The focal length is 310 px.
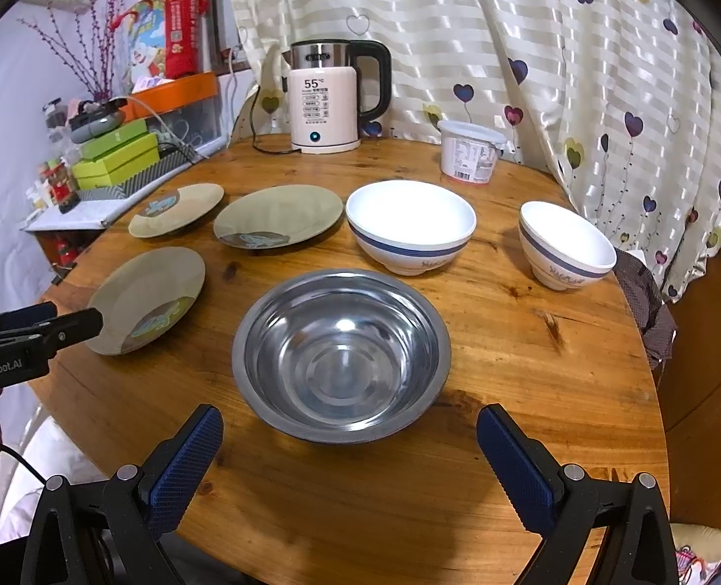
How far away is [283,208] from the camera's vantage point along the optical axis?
361 millimetres

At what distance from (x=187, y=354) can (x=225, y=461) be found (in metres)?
0.099

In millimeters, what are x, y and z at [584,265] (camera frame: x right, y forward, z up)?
(194, 211, 28)

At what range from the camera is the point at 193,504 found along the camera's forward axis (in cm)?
12.9

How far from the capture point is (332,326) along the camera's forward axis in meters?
0.221

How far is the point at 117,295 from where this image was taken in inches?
10.06

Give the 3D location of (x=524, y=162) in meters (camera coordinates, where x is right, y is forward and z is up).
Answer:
(0.401, 0.622, 0.325)

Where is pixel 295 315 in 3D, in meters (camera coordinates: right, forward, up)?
(-0.046, 0.211, -0.016)

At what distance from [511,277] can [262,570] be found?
1.052 ft

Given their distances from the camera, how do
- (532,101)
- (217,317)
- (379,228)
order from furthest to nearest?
(532,101)
(379,228)
(217,317)

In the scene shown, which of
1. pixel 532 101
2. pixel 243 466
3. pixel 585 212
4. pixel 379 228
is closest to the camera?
pixel 243 466

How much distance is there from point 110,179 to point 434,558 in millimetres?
778

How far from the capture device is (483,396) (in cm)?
19.0

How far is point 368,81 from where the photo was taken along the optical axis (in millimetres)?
532

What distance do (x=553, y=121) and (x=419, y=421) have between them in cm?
62.7

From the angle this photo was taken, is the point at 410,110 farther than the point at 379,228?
Yes

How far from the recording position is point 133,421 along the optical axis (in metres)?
0.164

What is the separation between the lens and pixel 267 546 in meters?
0.117

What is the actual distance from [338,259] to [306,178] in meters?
0.228

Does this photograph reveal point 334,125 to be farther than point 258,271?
Yes

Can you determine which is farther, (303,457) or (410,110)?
(410,110)

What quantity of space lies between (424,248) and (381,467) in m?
0.151

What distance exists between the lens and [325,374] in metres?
0.200
